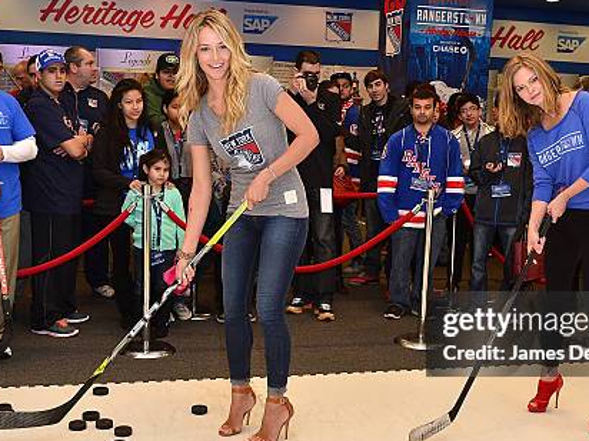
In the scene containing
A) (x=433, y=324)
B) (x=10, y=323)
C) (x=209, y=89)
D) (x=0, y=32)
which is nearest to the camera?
(x=209, y=89)

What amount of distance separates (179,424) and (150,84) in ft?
9.21

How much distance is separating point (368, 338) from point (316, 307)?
2.17ft

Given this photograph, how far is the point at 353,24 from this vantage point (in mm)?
13751

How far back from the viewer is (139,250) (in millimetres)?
4741

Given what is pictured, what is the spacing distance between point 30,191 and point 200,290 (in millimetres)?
1852

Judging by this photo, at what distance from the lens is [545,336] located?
3637 millimetres

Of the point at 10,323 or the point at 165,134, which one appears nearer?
the point at 10,323

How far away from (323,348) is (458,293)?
1750mm

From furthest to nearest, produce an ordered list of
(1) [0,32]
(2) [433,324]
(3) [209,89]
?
(1) [0,32]
(2) [433,324]
(3) [209,89]

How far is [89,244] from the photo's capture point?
471 cm

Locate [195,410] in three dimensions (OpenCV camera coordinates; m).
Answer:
(-0.43, 0.82, 3.54)

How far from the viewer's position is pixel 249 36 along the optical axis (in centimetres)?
1338

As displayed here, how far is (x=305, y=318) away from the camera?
212 inches

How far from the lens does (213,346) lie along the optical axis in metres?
4.69

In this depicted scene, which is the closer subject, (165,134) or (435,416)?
(435,416)

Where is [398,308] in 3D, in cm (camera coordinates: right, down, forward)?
(70, 60, 550)

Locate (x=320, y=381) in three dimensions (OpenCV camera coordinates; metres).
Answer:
(0.13, 0.80, 4.04)

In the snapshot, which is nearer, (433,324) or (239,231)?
(239,231)

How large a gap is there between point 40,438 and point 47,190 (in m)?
1.86

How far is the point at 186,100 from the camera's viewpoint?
9.96 feet

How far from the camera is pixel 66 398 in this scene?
370 cm

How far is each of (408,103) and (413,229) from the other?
1.15m
